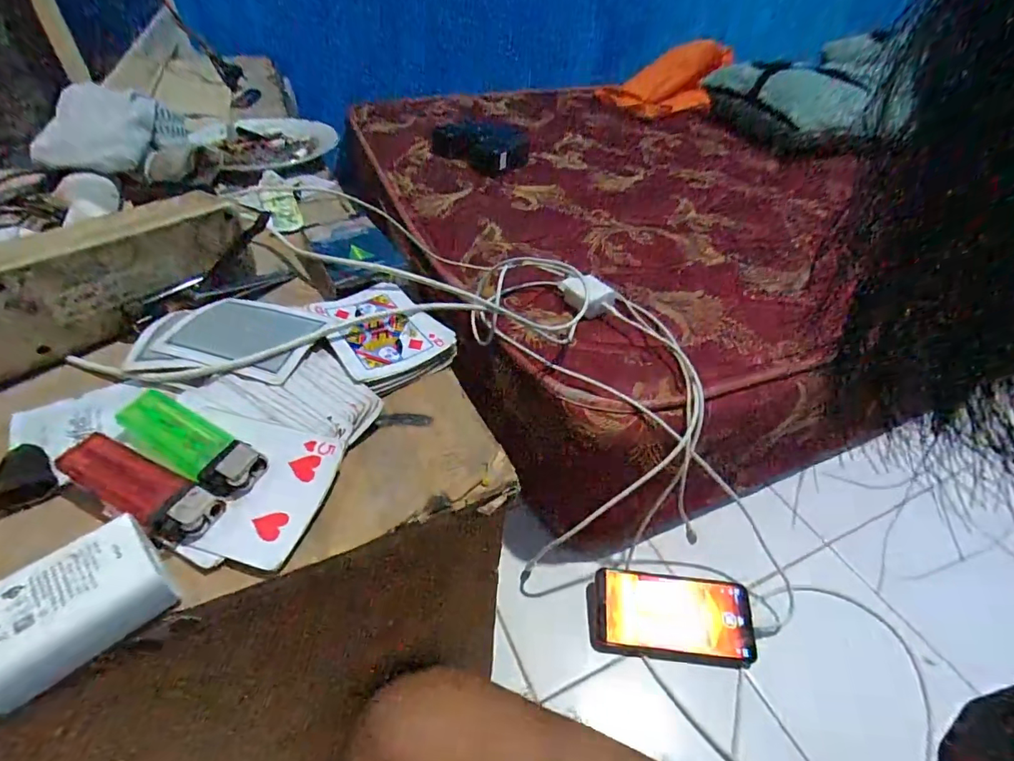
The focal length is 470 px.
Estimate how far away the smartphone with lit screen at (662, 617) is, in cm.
50.1
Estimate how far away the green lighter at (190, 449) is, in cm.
22.1
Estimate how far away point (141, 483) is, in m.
0.199
